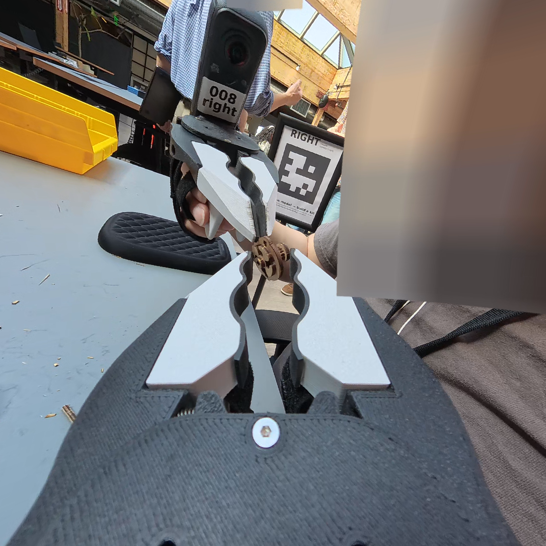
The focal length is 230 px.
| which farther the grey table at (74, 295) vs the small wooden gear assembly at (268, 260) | The grey table |
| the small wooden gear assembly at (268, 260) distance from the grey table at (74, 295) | 8 inches |
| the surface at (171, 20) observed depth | 39 inches |
